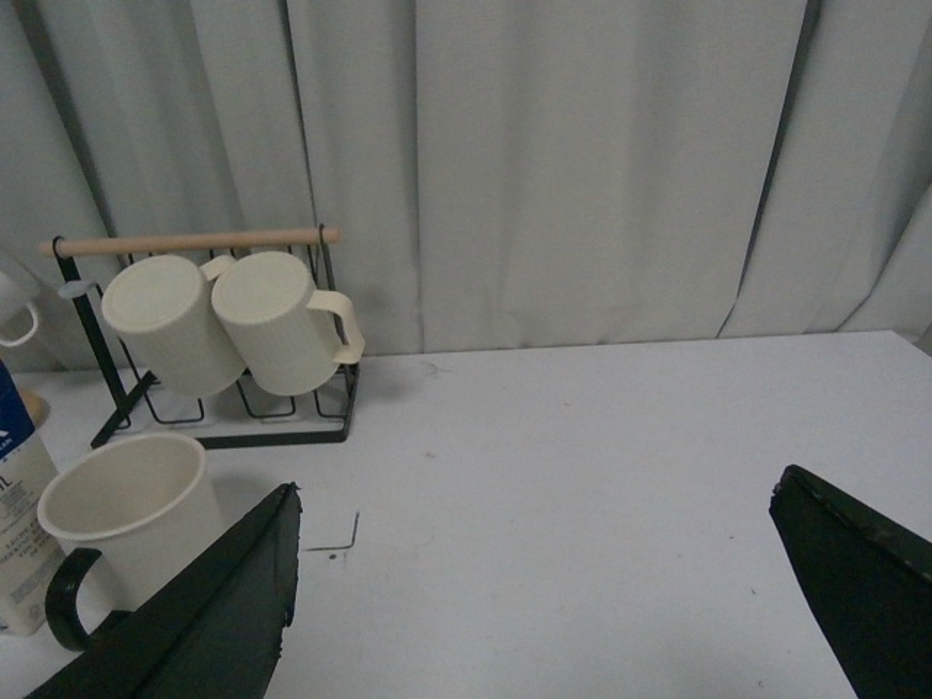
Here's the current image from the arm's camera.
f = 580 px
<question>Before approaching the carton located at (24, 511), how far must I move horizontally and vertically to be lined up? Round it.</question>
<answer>27 cm left and 18 cm down</answer>
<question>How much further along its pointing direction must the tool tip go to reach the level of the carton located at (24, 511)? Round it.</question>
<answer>17 cm</answer>
